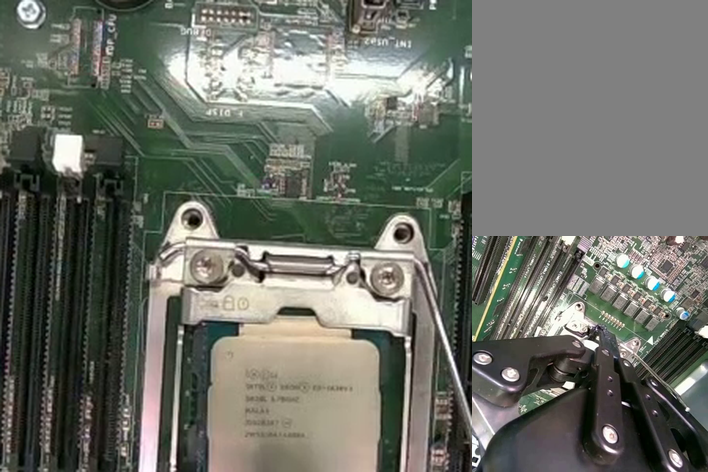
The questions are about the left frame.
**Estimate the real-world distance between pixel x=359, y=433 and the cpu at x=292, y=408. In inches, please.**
0.7 in

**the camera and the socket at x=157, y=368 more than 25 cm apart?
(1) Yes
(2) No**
2

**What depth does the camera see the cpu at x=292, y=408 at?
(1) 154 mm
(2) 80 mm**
1

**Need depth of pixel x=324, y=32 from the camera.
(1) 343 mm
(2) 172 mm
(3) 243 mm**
2

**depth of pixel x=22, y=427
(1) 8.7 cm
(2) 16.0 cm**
2

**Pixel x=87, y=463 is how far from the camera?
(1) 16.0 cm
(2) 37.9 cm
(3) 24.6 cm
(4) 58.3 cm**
1

